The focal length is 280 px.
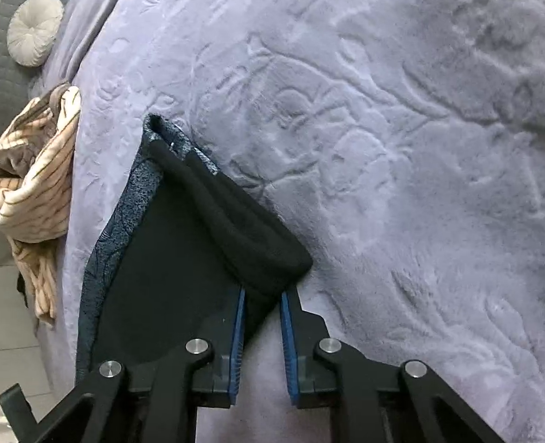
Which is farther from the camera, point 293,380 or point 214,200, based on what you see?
point 214,200

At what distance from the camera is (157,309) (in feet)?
0.556

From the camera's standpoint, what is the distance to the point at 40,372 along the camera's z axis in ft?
4.134

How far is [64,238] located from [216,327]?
446 millimetres

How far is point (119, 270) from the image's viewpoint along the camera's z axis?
20.0 cm

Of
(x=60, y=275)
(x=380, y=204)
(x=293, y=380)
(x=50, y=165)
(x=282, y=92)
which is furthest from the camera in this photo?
(x=60, y=275)

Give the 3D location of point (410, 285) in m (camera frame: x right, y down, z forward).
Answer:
(0.048, 0.022, 0.088)

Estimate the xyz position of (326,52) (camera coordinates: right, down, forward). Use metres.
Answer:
(0.024, -0.073, 0.107)

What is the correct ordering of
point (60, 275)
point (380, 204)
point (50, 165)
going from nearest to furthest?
point (380, 204)
point (50, 165)
point (60, 275)

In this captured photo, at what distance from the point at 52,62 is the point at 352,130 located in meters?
1.108

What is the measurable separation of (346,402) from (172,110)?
19.7cm

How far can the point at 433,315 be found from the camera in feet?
0.264

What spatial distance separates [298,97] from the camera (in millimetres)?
118

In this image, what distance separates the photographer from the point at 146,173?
0.178m

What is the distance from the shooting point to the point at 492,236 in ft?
0.225

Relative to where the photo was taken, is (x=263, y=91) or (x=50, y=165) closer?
(x=263, y=91)

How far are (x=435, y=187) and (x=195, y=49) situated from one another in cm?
17.5

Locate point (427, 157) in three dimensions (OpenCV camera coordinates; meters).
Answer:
(0.053, -0.022, 0.085)

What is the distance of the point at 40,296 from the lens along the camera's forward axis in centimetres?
47.8

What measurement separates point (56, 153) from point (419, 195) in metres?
0.426

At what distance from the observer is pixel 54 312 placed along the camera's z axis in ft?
1.574

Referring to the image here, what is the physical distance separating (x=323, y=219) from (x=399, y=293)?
0.137 feet

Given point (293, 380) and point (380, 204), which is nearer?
point (293, 380)
